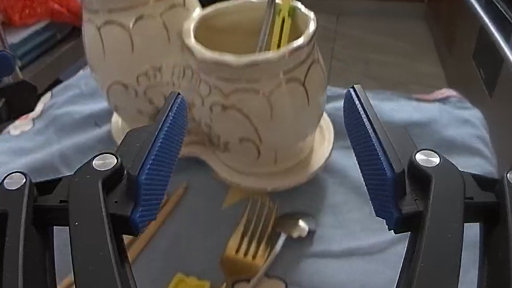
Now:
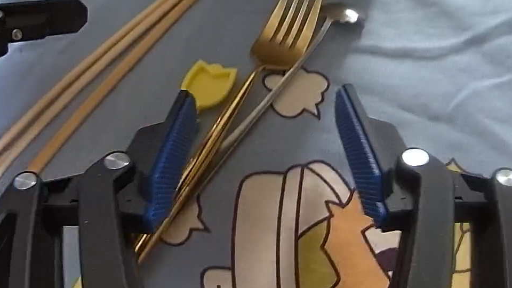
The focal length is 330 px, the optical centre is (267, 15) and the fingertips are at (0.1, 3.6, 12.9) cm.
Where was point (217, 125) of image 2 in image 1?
out of view
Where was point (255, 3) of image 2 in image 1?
[220, 217]
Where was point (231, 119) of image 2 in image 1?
out of view
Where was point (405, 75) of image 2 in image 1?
[351, 271]
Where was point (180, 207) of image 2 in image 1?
out of view
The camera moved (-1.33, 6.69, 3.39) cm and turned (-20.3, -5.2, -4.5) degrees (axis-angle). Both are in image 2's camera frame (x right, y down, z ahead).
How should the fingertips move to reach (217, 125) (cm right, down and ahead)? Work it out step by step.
Same point in image 1: out of view, so can't triangulate
Estimated depth: about 13.6 cm
Right of the camera: about -2.2 cm
Down from the camera: about 4.8 cm
From the fingertips = (right, down, depth) - fingertips = (-2.2, 4.8, 13.6) - (0.1, 3.6, 12.9) = (-2.3, 1.2, 0.7) cm
Between the fingers? maybe
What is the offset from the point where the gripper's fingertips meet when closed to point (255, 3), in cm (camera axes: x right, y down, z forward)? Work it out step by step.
Same point in image 1: (220, 217)
Lens distortion: too large to triangulate
Estimated depth: about 19.6 cm
Right of the camera = (x - centre x) * depth / focal length = (255 - 267) * 19.6 / 330 = -0.7 cm
Down from the camera = (y - centre y) * depth / focal length = (3 - 15) * 19.6 / 330 = -0.7 cm
From the fingertips = (right, down, depth) - fingertips = (-0.7, -0.7, 19.6) - (0.1, 3.6, 12.9) = (-0.8, -4.3, 6.7) cm
Between the fingers? no
